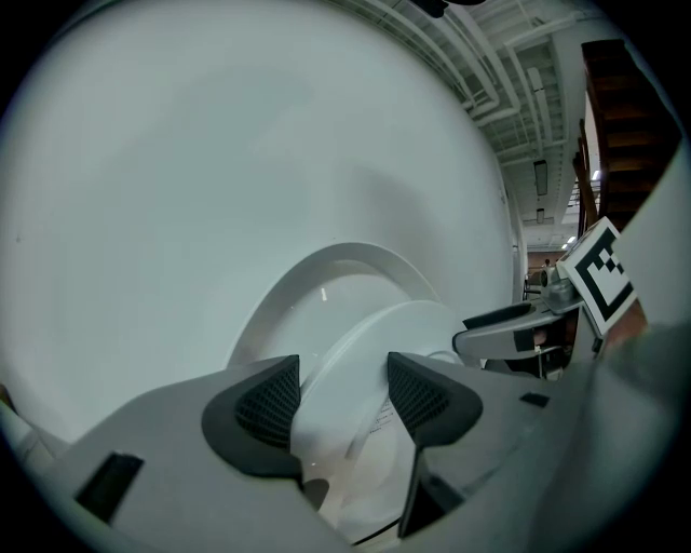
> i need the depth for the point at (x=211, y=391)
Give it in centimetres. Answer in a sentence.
Seen from the camera, the point at (x=211, y=391) lies at a depth of 4.0 cm.
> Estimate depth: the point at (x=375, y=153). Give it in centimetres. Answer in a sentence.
From the viewpoint of this photo, the point at (x=375, y=153) is 31.4 cm away.
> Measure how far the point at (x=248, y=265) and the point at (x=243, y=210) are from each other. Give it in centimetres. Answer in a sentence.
The direct distance between the point at (x=248, y=265) and the point at (x=243, y=210) works out to 7.8 cm.
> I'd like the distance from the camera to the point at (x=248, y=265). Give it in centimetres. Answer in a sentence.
The estimated depth of the point at (x=248, y=265) from the camera is 19.2 cm.
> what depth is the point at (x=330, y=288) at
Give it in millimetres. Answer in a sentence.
From the viewpoint of this photo, the point at (x=330, y=288) is 215 mm away.
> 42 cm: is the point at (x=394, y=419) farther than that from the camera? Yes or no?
no
